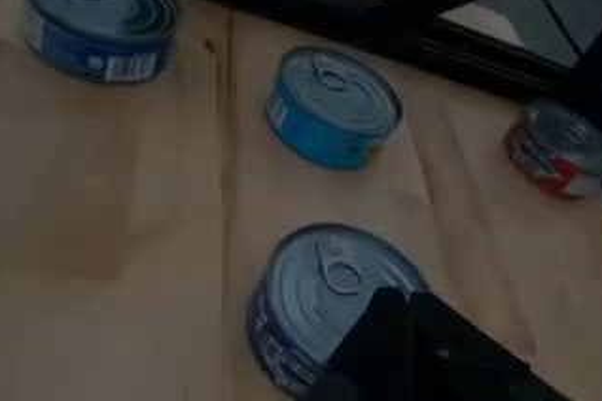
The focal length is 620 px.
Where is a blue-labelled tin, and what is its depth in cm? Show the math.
Location: (334, 110)
Opposite edges: (275, 82), (387, 137)
Size in pixels = sqrt((387 - 275)**2 + (137 - 82)**2) = 125 px
True size ~ 7.7 cm
Distance = focal length * true size / size in pixels = 620 * 7.7 / 125 = 38.2 cm
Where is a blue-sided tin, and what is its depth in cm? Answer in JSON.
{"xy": [103, 12], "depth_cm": 34.3}
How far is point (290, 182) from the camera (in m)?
0.362
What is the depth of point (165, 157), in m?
0.331
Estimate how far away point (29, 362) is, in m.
0.230
